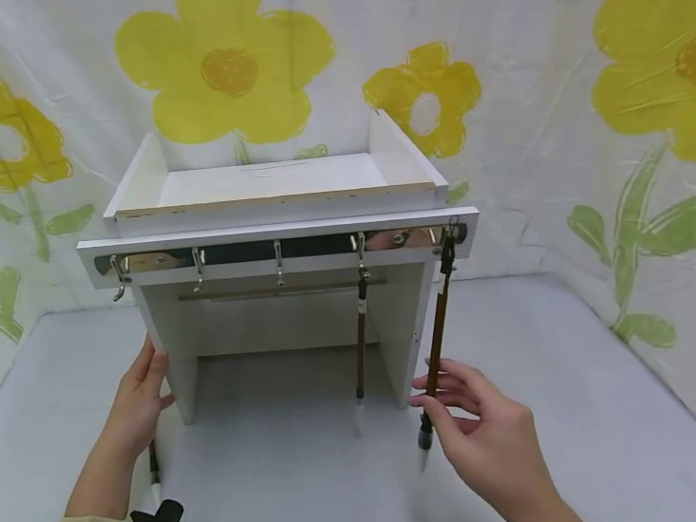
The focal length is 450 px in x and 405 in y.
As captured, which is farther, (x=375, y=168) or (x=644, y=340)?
(x=644, y=340)

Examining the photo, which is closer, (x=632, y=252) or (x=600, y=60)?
(x=600, y=60)

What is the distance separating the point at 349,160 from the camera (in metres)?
0.647

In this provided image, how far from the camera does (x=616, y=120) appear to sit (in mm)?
657

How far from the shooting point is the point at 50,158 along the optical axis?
0.574m

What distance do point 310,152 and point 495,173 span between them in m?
0.302

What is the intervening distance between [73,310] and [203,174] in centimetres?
43.3

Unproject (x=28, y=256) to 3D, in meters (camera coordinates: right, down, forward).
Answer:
(-0.524, -0.006, 0.657)

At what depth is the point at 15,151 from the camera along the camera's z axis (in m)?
0.545

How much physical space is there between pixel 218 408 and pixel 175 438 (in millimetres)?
78

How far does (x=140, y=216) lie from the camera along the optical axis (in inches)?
15.09

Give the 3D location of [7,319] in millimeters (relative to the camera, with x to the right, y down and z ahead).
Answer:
(-576, 114, 675)

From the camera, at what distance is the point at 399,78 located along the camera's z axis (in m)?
0.601

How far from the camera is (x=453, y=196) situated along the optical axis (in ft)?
2.429

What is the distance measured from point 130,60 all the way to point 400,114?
14.19 inches

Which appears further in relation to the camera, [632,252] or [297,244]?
[632,252]

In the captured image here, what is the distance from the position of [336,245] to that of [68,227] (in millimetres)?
481

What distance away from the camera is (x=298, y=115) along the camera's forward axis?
618 mm

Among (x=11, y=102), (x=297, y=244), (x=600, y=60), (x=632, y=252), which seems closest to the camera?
(x=297, y=244)

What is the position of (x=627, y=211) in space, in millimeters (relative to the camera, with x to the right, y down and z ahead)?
(363, -75, 688)

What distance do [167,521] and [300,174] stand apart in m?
0.486

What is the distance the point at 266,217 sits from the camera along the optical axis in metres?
0.405

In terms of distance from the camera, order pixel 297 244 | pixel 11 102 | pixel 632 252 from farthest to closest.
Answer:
pixel 632 252, pixel 11 102, pixel 297 244
